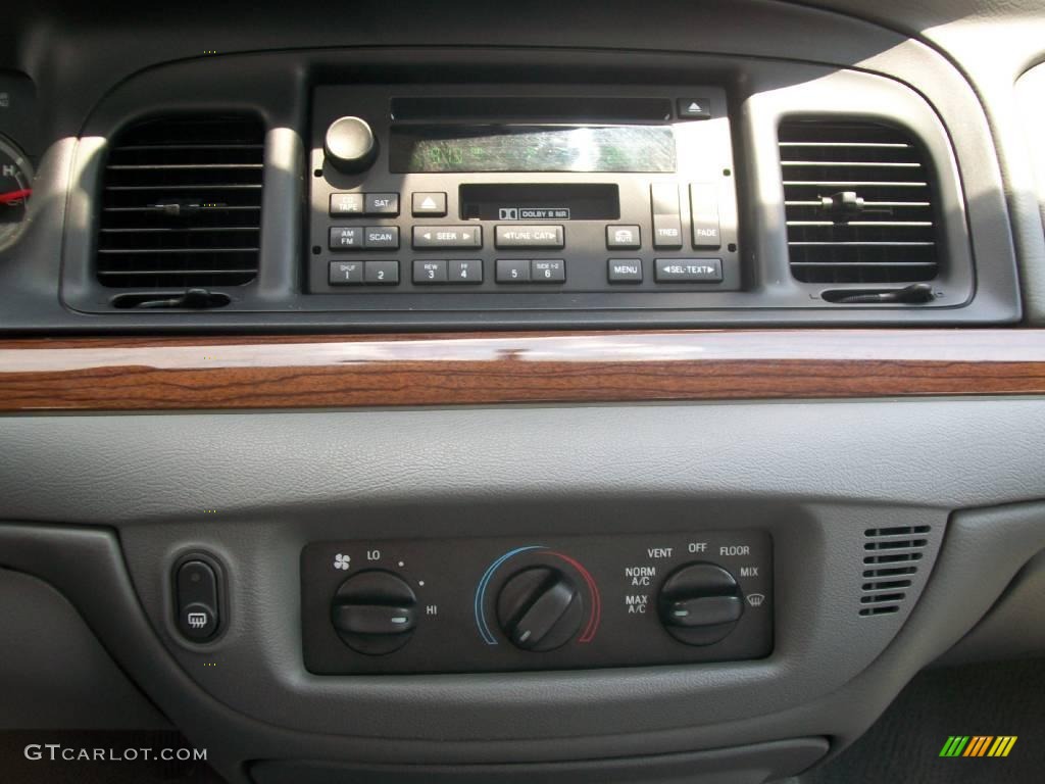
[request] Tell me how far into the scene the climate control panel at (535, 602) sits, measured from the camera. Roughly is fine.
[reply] about 21 inches
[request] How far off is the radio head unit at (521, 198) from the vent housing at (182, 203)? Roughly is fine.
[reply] about 6 inches
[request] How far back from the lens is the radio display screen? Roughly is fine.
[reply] about 23 inches
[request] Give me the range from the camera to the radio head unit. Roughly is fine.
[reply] about 23 inches
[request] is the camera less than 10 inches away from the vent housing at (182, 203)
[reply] no
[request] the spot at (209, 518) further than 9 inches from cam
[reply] yes
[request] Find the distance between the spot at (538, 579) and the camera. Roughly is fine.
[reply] about 21 inches
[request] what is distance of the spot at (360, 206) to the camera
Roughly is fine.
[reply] about 22 inches
